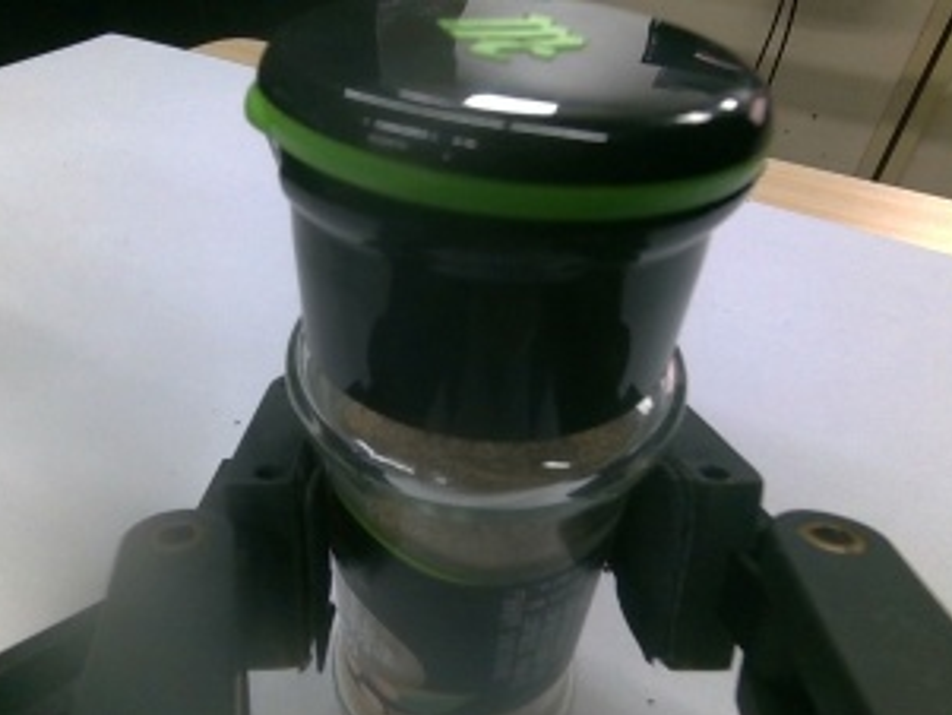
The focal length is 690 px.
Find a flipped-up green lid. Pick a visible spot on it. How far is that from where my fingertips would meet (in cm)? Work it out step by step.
Where the fingertips would meet: at (455, 419), depth ~ 11.2 cm
Flipped-up green lid: at (526, 109), depth ~ 4.1 cm
Forward = object depth - fingertip depth = 4.1 - 11.2 = -7.1 cm
Right of the fingertips ~ -0.1 cm
Down from the fingertips ~ -2.3 cm
Total distance = sqrt(forward**2 + right**2 + down**2) = sqrt((-7.1)**2 + (-0.1)**2 + (-2.3)**2) = 7.5 cm
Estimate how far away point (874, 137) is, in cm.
112.2
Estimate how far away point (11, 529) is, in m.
0.150
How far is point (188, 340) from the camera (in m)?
0.200
